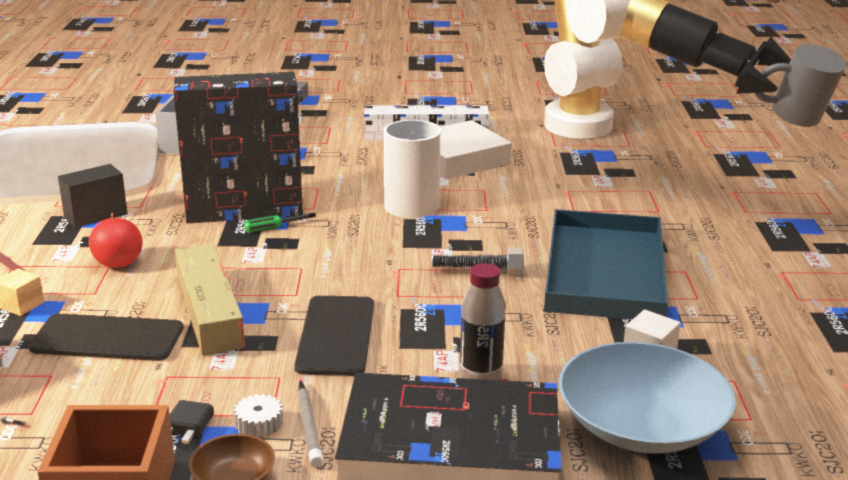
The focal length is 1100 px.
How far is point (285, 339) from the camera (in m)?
1.24
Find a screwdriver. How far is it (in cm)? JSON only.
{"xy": [272, 222], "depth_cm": 146.9}
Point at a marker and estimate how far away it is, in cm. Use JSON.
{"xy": [309, 426], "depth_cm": 107.2}
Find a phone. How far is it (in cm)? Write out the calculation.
Pixel: (335, 336)
Opposite edges: (302, 331), (368, 340)
Span in pixels = √((368 - 302)² + (340 - 331)²) = 67 px
Physical span ≈ 7.5 cm
Distance = focal length × physical span / span in pixels = 1100 × 7.5 / 67 = 123.1 cm
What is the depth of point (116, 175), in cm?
148.2
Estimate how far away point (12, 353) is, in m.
1.20
